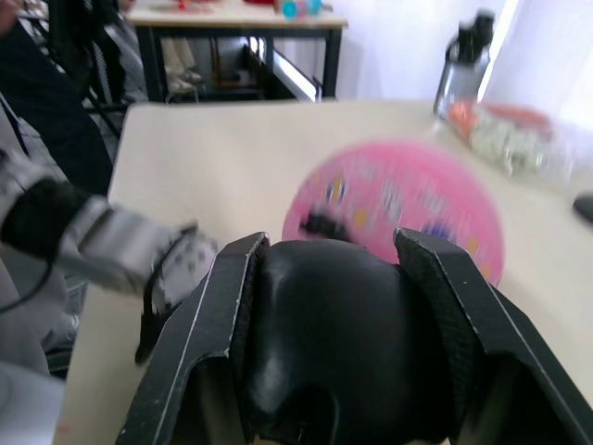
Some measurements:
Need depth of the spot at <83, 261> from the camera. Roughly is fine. 26 centimetres.
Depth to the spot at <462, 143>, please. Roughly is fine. 68 centimetres.
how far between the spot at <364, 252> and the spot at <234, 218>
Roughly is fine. 38 centimetres.
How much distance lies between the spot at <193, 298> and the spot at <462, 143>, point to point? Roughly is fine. 72 centimetres.
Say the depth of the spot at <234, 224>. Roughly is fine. 45 centimetres.
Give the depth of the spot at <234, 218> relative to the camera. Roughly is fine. 46 centimetres.
